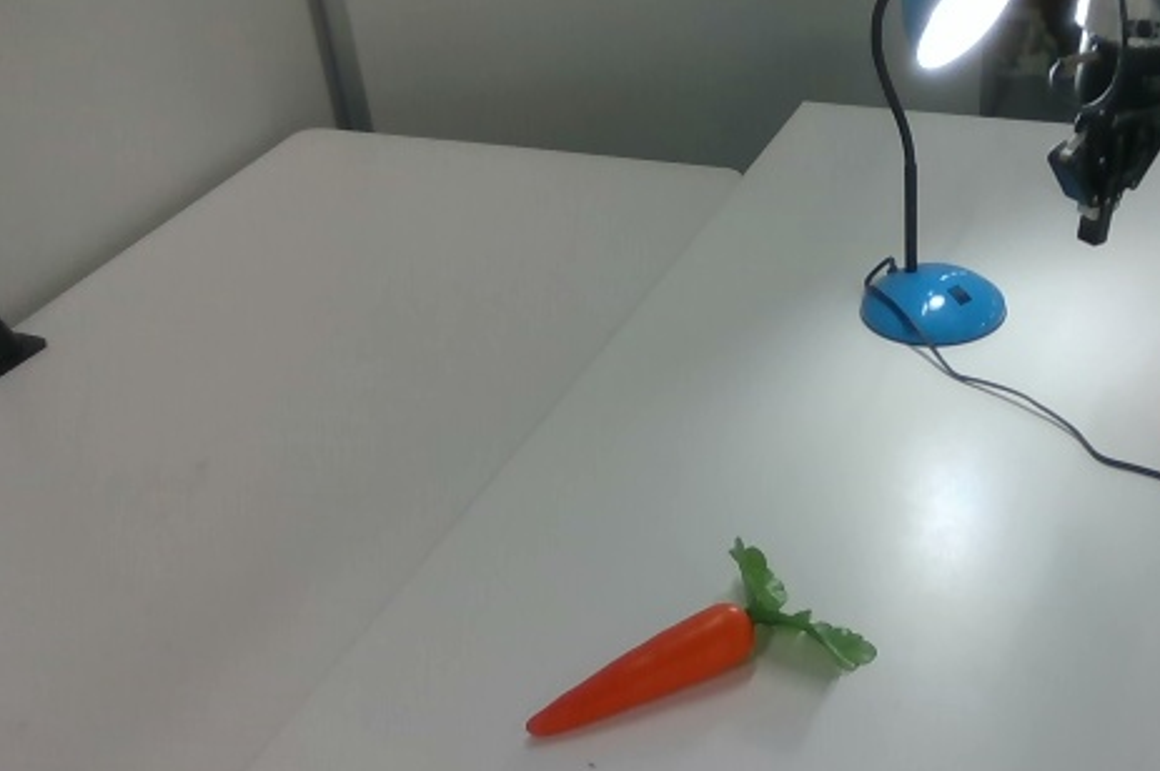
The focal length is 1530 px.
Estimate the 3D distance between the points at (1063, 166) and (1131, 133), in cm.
7.0
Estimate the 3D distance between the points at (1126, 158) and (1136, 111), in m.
0.06
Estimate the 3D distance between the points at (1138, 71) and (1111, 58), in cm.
2.3
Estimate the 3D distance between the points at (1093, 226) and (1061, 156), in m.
0.09
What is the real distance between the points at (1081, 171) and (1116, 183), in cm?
5.6
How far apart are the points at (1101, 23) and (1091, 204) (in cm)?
14.9
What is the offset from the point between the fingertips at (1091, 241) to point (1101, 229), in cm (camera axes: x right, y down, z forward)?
0.5, -0.7, -1.9
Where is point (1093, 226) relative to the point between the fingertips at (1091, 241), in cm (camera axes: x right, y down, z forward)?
-0.2, -0.9, -2.1
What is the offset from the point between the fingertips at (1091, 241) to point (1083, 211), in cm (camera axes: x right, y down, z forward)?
-1.1, -2.1, -2.4
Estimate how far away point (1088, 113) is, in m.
1.19
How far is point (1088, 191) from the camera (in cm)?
122.9
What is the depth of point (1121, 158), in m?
1.24
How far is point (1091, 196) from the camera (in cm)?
123.5
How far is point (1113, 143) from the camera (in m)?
1.21
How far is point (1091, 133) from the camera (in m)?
1.20
